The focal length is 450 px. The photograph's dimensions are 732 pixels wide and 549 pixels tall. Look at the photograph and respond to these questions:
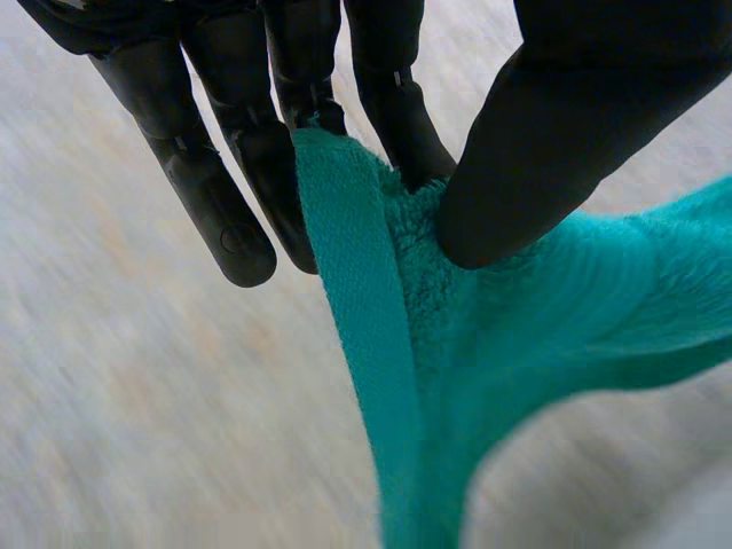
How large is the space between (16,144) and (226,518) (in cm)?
50.5

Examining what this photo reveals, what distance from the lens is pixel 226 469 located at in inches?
18.48

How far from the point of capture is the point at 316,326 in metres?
0.528

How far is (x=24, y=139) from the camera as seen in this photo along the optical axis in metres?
0.550

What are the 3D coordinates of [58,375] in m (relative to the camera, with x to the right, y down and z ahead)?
(-0.328, 0.108, 0.476)

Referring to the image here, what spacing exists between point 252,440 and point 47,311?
0.883ft

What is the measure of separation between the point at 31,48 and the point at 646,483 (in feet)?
3.090

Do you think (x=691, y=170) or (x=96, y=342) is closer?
(x=96, y=342)

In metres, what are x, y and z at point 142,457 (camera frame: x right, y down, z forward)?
(-0.232, 0.191, 0.463)

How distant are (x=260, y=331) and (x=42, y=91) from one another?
0.422 metres

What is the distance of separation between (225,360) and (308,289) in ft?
0.409

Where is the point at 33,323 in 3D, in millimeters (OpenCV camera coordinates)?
(-364, 54, 488)

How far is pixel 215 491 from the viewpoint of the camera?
462 millimetres

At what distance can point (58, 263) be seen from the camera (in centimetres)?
51.1

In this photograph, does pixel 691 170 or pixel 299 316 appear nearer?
pixel 299 316

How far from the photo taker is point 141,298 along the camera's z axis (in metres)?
0.511

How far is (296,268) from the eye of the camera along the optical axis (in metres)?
0.545

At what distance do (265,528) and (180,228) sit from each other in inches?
13.76

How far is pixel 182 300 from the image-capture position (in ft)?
1.694

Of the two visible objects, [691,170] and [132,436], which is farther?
[691,170]

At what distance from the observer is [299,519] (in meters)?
0.463
